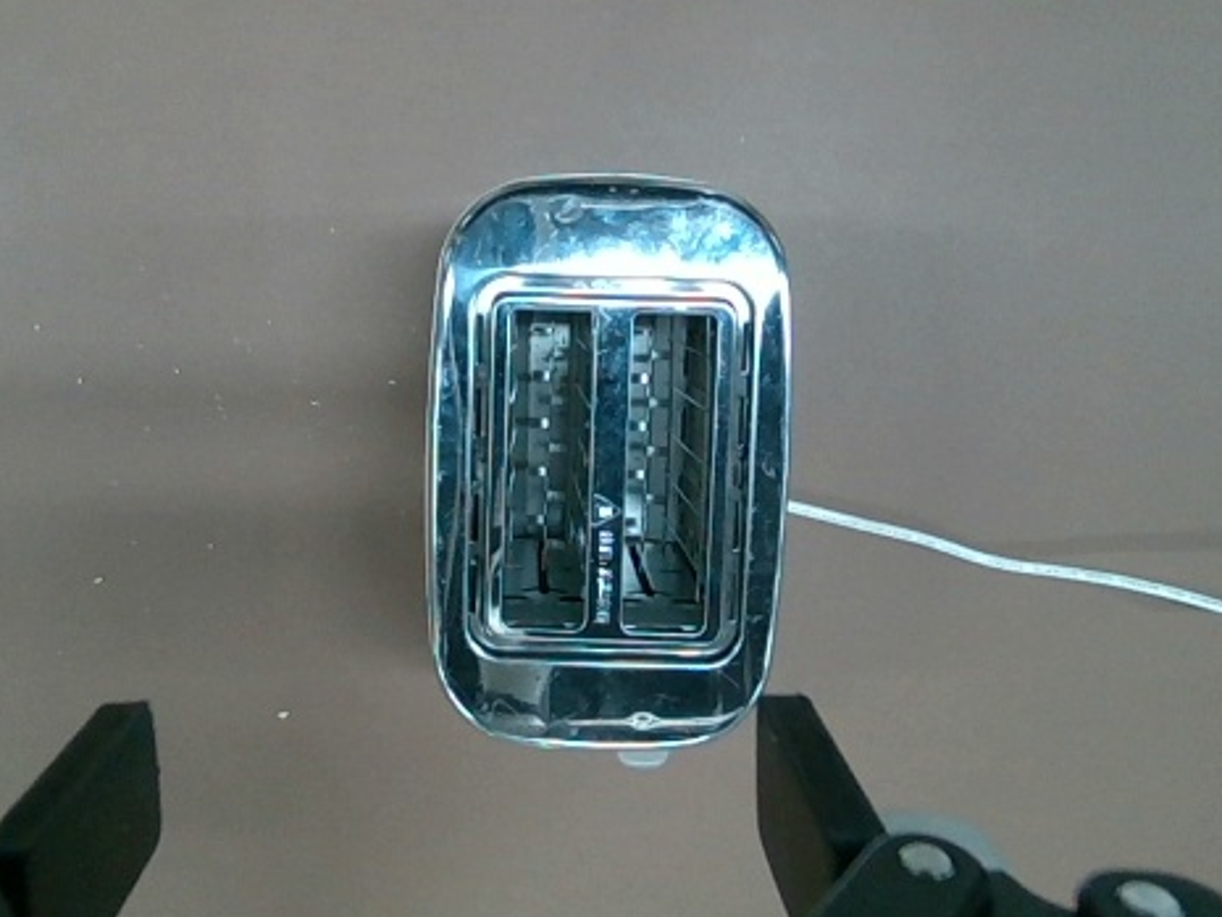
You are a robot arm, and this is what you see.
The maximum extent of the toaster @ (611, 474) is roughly 24.5 cm.
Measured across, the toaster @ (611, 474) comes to 15.2 cm.
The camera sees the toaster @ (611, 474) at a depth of 42.6 cm.
